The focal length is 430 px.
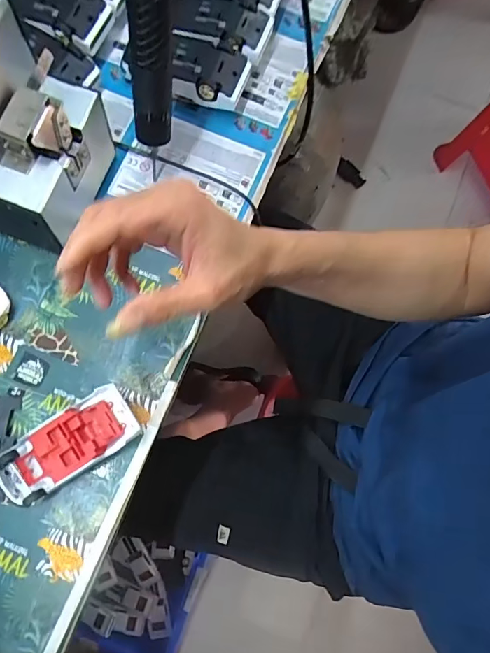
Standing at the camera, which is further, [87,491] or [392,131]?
[392,131]

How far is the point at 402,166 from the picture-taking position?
1.488 m

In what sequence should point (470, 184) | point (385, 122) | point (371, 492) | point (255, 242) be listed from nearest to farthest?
1. point (255, 242)
2. point (371, 492)
3. point (470, 184)
4. point (385, 122)

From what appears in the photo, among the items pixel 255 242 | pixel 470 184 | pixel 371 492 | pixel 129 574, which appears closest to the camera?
pixel 255 242

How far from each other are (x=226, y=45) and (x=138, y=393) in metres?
0.360

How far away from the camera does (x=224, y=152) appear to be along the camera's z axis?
0.486 metres

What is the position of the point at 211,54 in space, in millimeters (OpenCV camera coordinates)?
(-37, -271, 478)

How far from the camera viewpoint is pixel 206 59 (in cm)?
47.6

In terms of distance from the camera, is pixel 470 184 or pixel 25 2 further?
pixel 470 184

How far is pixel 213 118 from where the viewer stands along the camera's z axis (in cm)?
48.9

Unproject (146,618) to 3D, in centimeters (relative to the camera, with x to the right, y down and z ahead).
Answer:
(-23.0, 68.6, 90.7)

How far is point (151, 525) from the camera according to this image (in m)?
0.543

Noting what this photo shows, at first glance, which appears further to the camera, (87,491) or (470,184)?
(470,184)

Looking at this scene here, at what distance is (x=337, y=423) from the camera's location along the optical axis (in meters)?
0.519

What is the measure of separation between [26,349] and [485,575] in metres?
0.416

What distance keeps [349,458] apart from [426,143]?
134.9cm

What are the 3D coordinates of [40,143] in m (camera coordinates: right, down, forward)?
(-0.168, -0.146, 0.360)

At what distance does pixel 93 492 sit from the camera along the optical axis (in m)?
0.364

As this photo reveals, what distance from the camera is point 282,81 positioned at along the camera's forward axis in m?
0.516

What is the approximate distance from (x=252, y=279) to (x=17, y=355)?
25.3 centimetres

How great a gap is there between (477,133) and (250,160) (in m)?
0.963

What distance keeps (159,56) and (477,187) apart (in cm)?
117.1

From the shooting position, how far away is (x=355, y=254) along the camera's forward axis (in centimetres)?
36.5
